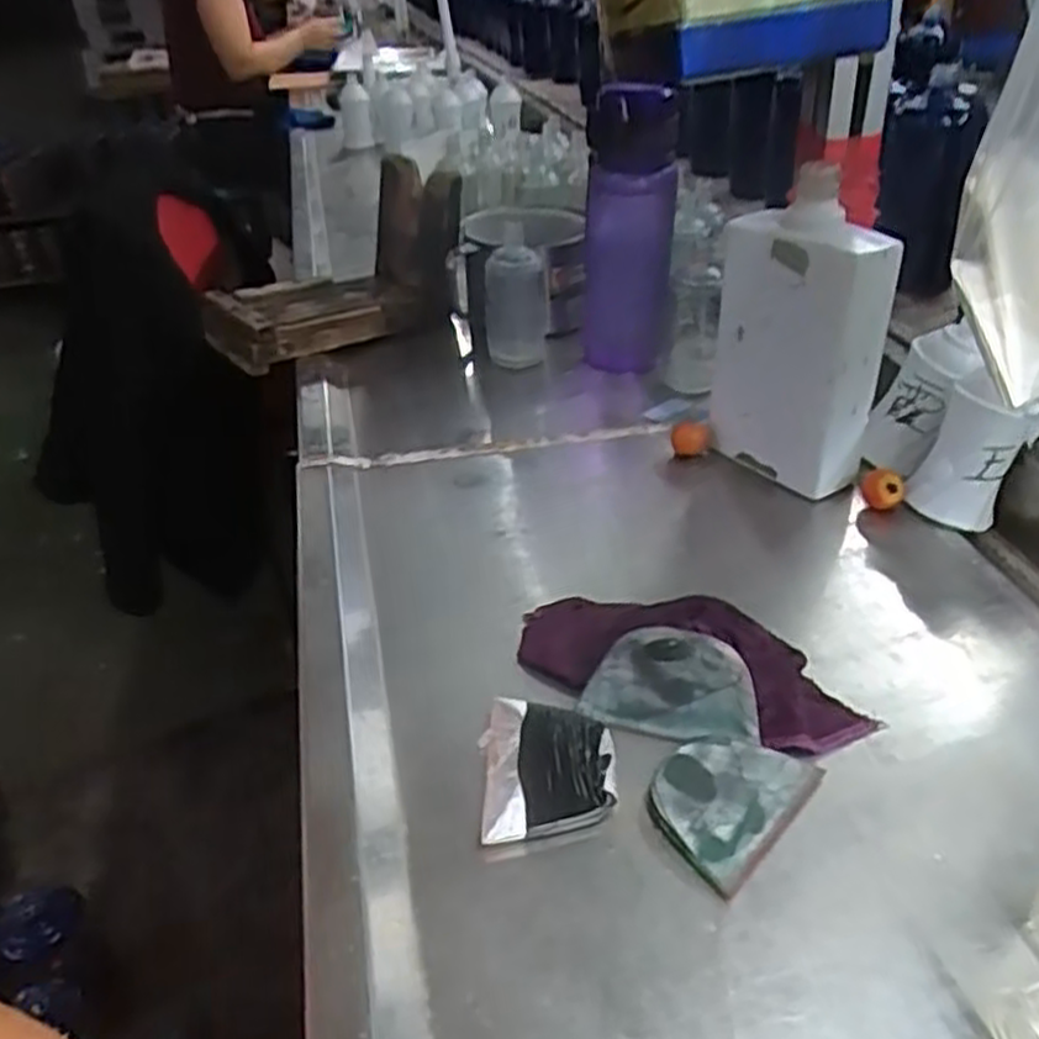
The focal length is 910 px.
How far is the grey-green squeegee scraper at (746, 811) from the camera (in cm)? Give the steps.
Edge pixels: (814, 763), (715, 891)
Real size ~ 7.3 cm
Size in pixels = sqrt((814 - 715)**2 + (891 - 763)**2) = 162 px
Depth = focal length * real size / size in pixels = 910 * 7.3 / 162 = 41.0 cm
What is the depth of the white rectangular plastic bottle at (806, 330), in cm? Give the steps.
Edge pixels: (828, 162), (774, 481)
Real size ~ 22.1 cm
Size in pixels = sqrt((828 - 774)**2 + (481 - 162)**2) = 324 px
Depth = focal length * real size / size in pixels = 910 * 22.1 / 324 = 62.1 cm
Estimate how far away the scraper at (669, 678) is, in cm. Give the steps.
Edge pixels: (579, 698), (760, 741)
Real size ~ 9.3 cm
Size in pixels = sqrt((760 - 579)**2 + (741 - 698)**2) = 186 px
Depth = focal length * real size / size in pixels = 910 * 9.3 / 186 = 45.5 cm
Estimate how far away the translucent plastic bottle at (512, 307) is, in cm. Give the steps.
Edge pixels: (516, 245), (516, 370)
Real size ~ 11.4 cm
Size in pixels = 370 - 245 = 125 px
Depth = focal length * real size / size in pixels = 910 * 11.4 / 125 = 83.0 cm
